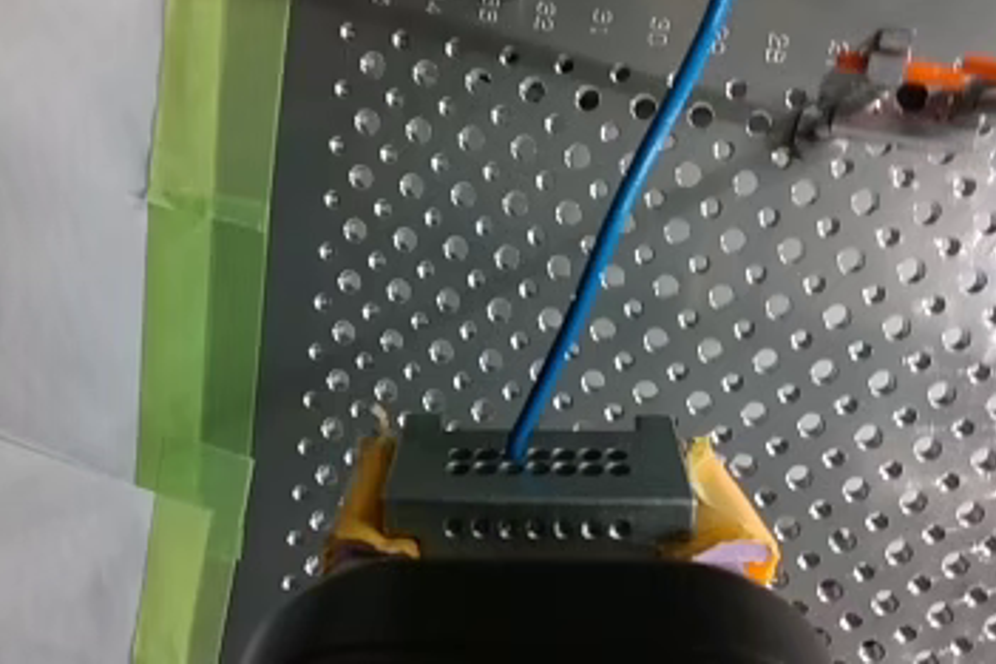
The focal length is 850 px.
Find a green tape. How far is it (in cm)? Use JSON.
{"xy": [205, 268], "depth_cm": 34.0}
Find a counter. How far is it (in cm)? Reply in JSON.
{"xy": [915, 336], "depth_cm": 29.9}
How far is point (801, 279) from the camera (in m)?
0.302
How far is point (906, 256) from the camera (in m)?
0.294
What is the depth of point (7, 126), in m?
0.346
